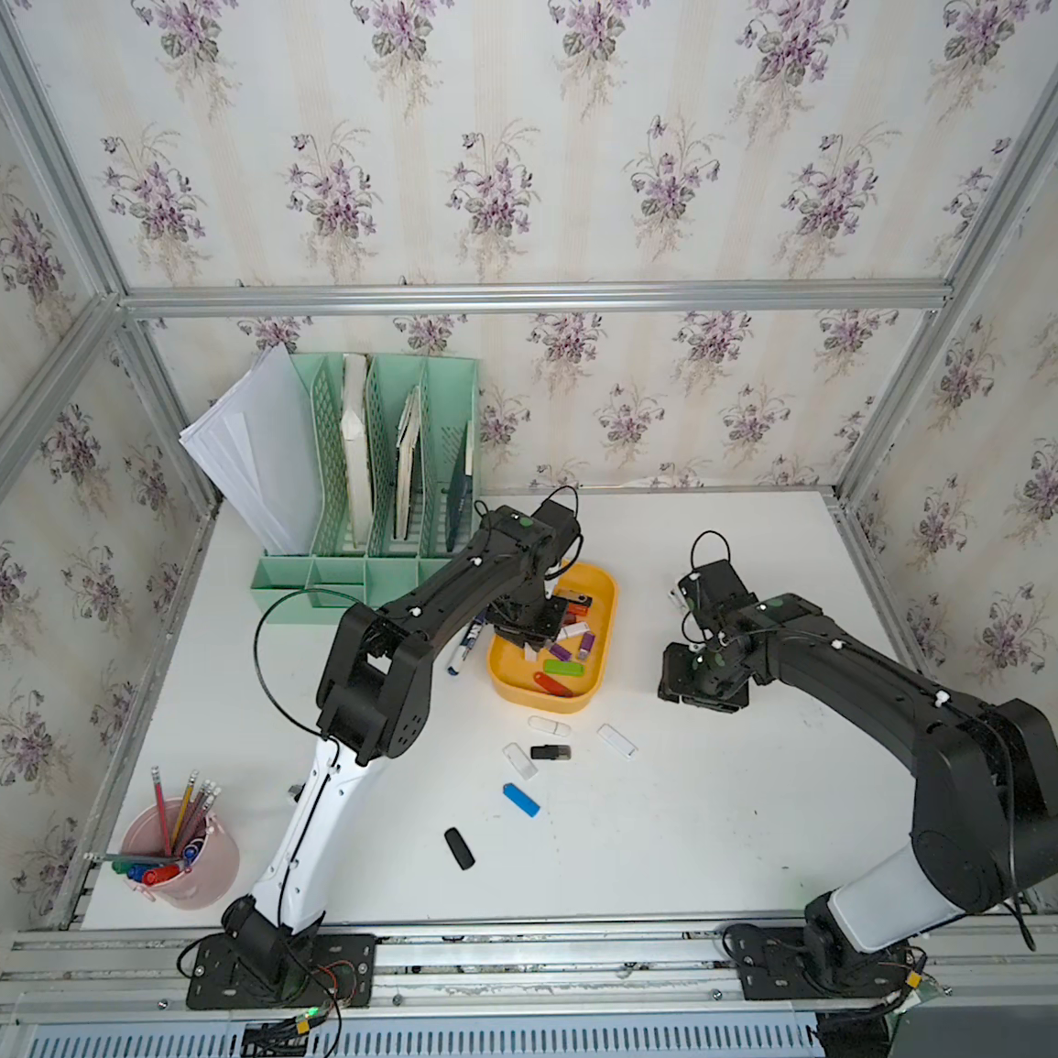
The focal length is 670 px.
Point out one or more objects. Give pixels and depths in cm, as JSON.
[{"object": "red rounded usb drive", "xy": [540, 678], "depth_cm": 98.4}, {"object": "white slider usb drive", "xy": [500, 819], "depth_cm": 86.0}, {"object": "black capsule usb drive", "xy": [464, 856], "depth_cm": 82.7}, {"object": "white green-band usb drive", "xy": [558, 727], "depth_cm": 93.2}, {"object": "white flat usb drive", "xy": [619, 746], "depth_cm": 92.1}, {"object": "white book in organizer", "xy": [356, 419], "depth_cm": 94.5}]
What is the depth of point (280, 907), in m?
0.630
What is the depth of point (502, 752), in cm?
91.3
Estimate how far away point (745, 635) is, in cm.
65.6
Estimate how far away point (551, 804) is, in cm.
87.4
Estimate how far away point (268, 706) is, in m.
0.544
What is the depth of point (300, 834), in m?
0.631
